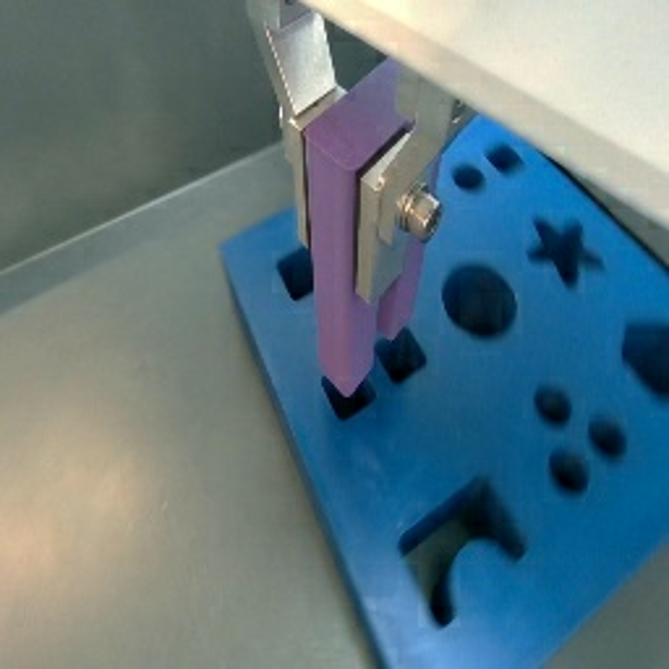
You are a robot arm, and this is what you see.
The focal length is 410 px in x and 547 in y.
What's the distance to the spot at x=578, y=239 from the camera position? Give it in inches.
10.2 in.
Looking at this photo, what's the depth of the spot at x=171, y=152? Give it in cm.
34.6 cm.
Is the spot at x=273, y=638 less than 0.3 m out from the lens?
Yes.
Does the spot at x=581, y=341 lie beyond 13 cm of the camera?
Yes.
